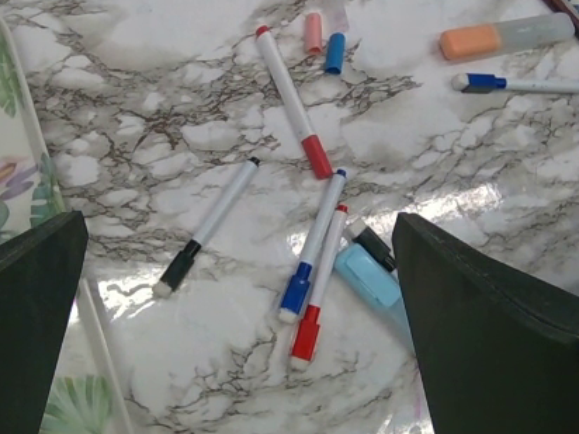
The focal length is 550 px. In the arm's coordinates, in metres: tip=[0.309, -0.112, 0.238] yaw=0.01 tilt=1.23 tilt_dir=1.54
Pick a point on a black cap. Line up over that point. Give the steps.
Black cap: pixel (180, 271)
Going straight down, the gripper lands at: (209, 303)
Offset right in the image: about -0.020 m
Offset up in the image: about 0.018 m
Image right, in the arm's axes = (cos(yaw), sin(yaw)) = (cos(0.01), sin(0.01)) = (1.000, 0.010)
Image up, in the arm's axes = (-sin(yaw), cos(yaw)) = (-0.010, 1.000)
Move = offset right * image right + offset up * image up = -0.020 * (1.000, 0.010) + 0.018 * (-0.010, 1.000) = (-0.020, 0.018) m
Target = tip + move = (0.309, -0.112) + (-0.020, 0.018) = (0.289, -0.094) m
Length of the move = sqrt((-0.020)^2 + 0.018^2) = 0.027 m
Lined up before moving (within 0.02 m)? 0.027 >= 0.02, so no
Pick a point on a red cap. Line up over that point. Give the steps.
Red cap: pixel (316, 158)
Going straight down, the gripper lands at: (209, 303)
Offset right in the image: about 0.071 m
Offset up in the image: about 0.098 m
Image right, in the arm's axes = (cos(yaw), sin(yaw)) = (cos(0.01), sin(0.01)) = (1.000, 0.010)
Image up, in the arm's axes = (-sin(yaw), cos(yaw)) = (-0.010, 1.000)
Move = offset right * image right + offset up * image up = 0.071 * (1.000, 0.010) + 0.098 * (-0.010, 1.000) = (0.070, 0.099) m
Target = tip + move = (0.309, -0.112) + (0.070, 0.099) = (0.379, -0.013) m
Length of the move = sqrt(0.070^2 + 0.099^2) = 0.121 m
Lined up before moving (within 0.02 m)? 0.121 >= 0.02, so no
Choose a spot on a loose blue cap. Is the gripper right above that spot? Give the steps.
Loose blue cap: pixel (332, 54)
Going straight down, the gripper lands at: (209, 303)
Offset right in the image: about 0.085 m
Offset up in the image: about 0.181 m
Image right, in the arm's axes = (cos(yaw), sin(yaw)) = (cos(0.01), sin(0.01)) = (1.000, 0.010)
Image up, in the arm's axes = (-sin(yaw), cos(yaw)) = (-0.010, 1.000)
Move = offset right * image right + offset up * image up = 0.085 * (1.000, 0.010) + 0.181 * (-0.010, 1.000) = (0.083, 0.182) m
Target = tip + move = (0.309, -0.112) + (0.083, 0.182) = (0.392, 0.070) m
Length of the move = sqrt(0.083^2 + 0.182^2) = 0.200 m
Lined up (within 0.02 m)? 0.200 >= 0.02, so no
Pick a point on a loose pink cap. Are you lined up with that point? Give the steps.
Loose pink cap: pixel (314, 31)
Going straight down, the gripper lands at: (209, 303)
Offset right in the image: about 0.071 m
Offset up in the image: about 0.199 m
Image right, in the arm's axes = (cos(yaw), sin(yaw)) = (cos(0.01), sin(0.01)) = (1.000, 0.010)
Image up, in the arm's axes = (-sin(yaw), cos(yaw)) = (-0.010, 1.000)
Move = offset right * image right + offset up * image up = 0.071 * (1.000, 0.010) + 0.199 * (-0.010, 1.000) = (0.069, 0.200) m
Target = tip + move = (0.309, -0.112) + (0.069, 0.200) = (0.378, 0.088) m
Length of the move = sqrt(0.069^2 + 0.200^2) = 0.212 m
Lined up (within 0.02 m)? 0.212 >= 0.02, so no
